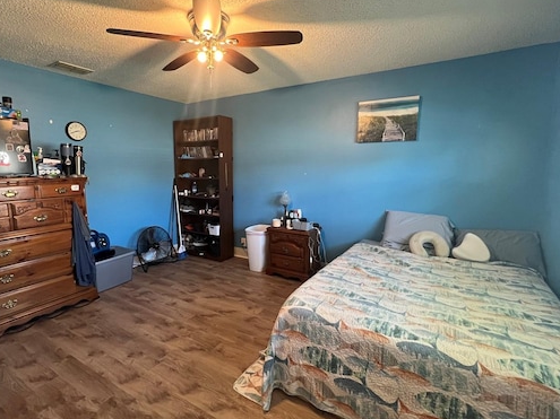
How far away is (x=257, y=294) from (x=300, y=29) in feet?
8.21

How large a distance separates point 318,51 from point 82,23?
186 centimetres

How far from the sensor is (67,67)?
8.31ft

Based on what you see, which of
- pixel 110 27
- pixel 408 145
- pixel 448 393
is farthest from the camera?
pixel 408 145

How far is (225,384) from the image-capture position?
68.2 inches

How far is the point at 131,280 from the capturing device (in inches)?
125

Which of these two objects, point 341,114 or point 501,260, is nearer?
point 501,260

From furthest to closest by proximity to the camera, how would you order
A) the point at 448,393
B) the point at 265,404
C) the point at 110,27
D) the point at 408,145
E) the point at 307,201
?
the point at 307,201, the point at 408,145, the point at 110,27, the point at 265,404, the point at 448,393

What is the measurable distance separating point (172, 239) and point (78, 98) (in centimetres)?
227

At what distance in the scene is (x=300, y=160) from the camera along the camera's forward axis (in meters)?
3.56

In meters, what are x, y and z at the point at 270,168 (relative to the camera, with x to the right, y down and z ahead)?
(-0.15, -0.58, 3.77)

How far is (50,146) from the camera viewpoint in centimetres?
273

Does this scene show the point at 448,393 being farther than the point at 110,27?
No

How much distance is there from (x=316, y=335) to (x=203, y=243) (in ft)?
9.84

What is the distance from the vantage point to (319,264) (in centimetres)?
346

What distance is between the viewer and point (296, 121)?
3.52m

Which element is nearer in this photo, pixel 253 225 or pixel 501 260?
pixel 501 260

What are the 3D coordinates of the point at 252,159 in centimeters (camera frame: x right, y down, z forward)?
(-41, -73, 389)

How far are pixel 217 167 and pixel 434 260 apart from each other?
2923 millimetres

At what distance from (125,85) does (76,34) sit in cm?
134

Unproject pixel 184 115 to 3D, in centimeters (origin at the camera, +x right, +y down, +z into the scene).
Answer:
(-157, -155, 427)

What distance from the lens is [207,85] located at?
336 centimetres

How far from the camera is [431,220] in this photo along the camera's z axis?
111 inches
